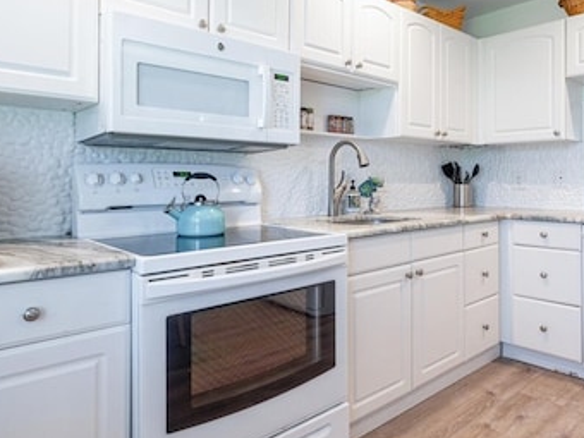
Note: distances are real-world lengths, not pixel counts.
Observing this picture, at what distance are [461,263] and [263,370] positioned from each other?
1432mm

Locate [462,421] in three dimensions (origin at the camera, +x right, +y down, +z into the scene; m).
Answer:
(0.82, 0.97, 2.21)

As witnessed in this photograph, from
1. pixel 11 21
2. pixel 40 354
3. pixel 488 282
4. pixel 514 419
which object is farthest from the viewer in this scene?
pixel 488 282

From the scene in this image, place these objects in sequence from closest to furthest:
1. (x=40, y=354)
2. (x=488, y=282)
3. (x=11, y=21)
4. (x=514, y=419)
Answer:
(x=40, y=354) < (x=11, y=21) < (x=514, y=419) < (x=488, y=282)

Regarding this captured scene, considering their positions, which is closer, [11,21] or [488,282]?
[11,21]

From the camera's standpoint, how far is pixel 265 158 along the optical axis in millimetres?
2540

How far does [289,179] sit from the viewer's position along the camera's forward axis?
264 centimetres

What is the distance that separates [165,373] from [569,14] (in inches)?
122

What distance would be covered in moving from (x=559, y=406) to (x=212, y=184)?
6.67ft

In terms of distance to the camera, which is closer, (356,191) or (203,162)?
(203,162)

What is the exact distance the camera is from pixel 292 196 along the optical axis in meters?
2.66

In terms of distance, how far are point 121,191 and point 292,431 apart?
1.12m

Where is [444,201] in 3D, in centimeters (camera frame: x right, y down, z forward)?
(119, -13, 362)

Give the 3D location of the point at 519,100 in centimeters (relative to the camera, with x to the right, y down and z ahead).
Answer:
(153, -80, 307)

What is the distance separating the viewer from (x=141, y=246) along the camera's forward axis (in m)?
1.69

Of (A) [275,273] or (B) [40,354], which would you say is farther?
(A) [275,273]

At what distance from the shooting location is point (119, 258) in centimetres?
140

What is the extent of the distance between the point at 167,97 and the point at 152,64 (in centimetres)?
12

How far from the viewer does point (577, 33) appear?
278 centimetres

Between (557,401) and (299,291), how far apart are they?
5.35ft

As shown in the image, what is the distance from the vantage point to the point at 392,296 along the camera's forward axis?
2184mm

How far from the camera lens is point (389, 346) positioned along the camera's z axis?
217cm

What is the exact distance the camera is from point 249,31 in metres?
2.05
